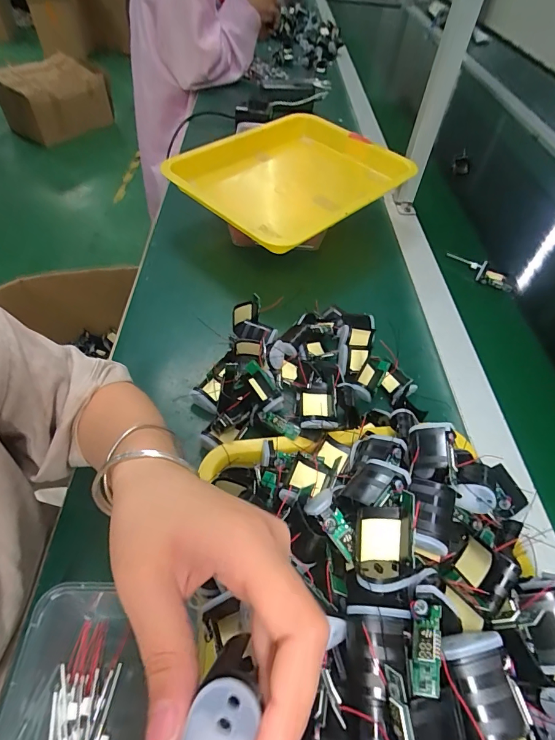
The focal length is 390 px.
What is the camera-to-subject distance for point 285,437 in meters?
0.363

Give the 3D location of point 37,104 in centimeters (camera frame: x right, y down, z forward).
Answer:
(-118.5, -131.6, 191.2)

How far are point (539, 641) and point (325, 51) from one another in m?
1.340

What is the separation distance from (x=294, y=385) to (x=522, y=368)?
14.35 inches

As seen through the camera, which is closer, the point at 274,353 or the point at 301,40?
the point at 274,353

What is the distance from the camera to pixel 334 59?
1080 mm

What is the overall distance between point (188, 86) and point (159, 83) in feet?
0.219

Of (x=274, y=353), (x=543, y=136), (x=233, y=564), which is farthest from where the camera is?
(x=543, y=136)

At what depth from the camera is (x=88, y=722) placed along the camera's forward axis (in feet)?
0.824

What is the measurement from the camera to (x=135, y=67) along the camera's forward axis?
0.927 m

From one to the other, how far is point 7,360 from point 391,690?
28.7cm

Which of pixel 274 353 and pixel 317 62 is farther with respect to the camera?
pixel 317 62

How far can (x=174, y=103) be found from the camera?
97.9cm

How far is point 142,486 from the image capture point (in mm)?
174

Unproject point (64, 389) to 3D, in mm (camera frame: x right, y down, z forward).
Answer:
(-159, 15, 289)

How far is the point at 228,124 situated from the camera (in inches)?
33.53

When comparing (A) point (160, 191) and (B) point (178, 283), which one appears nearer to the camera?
(B) point (178, 283)

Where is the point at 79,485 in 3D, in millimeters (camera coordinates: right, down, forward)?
(-182, 106, 355)

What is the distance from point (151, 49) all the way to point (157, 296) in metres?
0.781

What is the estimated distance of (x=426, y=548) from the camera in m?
0.258

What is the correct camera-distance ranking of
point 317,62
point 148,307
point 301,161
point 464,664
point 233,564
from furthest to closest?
1. point 317,62
2. point 301,161
3. point 148,307
4. point 464,664
5. point 233,564

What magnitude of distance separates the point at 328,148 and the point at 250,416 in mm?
523

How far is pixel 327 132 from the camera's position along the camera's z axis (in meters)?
0.653
